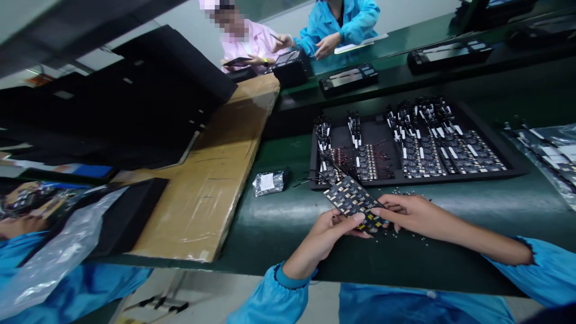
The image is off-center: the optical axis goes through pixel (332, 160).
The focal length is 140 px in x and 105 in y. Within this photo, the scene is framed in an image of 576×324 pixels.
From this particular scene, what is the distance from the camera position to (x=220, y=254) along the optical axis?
0.35 metres

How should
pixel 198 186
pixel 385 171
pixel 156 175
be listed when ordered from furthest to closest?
pixel 156 175, pixel 198 186, pixel 385 171

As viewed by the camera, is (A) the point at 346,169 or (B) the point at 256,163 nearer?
(A) the point at 346,169

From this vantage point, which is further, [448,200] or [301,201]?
[301,201]

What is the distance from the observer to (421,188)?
31.5cm

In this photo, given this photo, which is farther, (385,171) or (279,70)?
(279,70)

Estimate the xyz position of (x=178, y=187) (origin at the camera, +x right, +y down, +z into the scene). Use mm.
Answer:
(-574, 133, 523)

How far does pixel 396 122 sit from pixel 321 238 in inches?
15.98

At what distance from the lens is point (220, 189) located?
1.509ft

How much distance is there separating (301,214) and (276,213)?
7.6 centimetres

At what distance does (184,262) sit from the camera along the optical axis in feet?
1.19

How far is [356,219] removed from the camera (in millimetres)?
249

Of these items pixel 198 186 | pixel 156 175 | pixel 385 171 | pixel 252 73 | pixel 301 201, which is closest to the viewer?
pixel 385 171

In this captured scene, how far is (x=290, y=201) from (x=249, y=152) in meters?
0.30

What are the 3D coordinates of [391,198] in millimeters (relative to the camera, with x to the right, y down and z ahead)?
(107, 91, 255)

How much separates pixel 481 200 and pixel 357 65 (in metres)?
0.82

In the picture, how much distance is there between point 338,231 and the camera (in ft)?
0.79

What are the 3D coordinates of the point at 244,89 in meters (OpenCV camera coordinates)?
(-0.558, -0.601, 0.887)

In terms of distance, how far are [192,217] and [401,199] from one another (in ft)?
1.98

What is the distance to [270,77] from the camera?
96.6cm

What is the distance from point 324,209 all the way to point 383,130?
1.093 ft

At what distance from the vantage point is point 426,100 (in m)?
0.39

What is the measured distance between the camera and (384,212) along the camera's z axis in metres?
0.25
